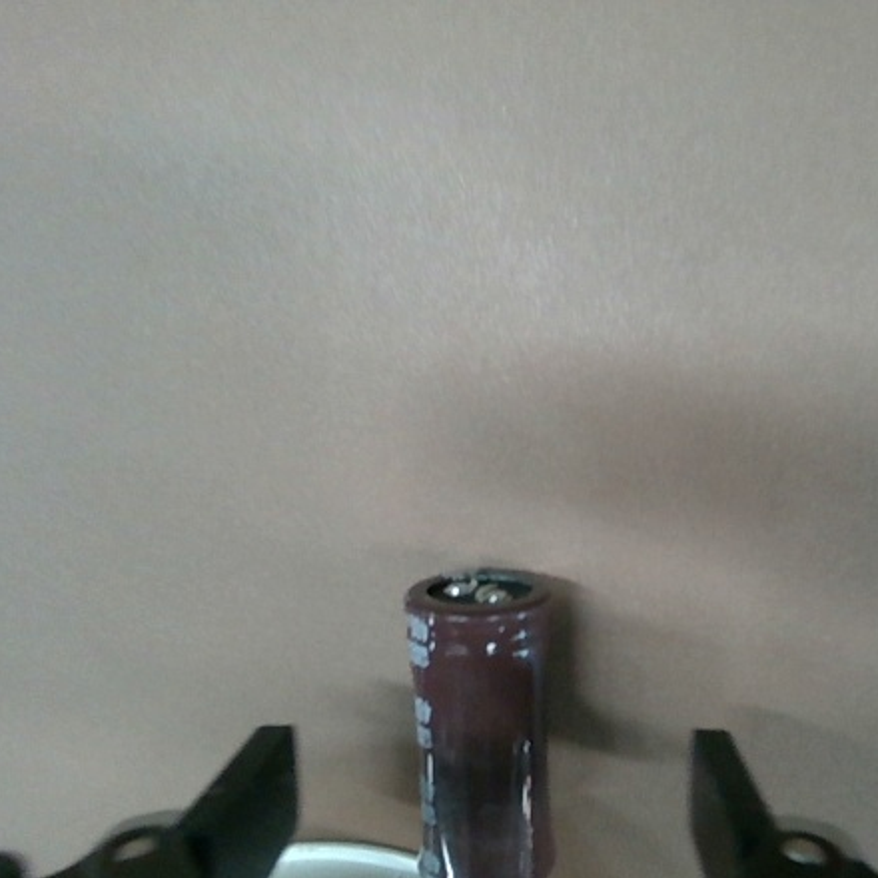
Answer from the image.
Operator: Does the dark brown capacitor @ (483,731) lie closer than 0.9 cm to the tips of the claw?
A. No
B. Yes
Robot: A
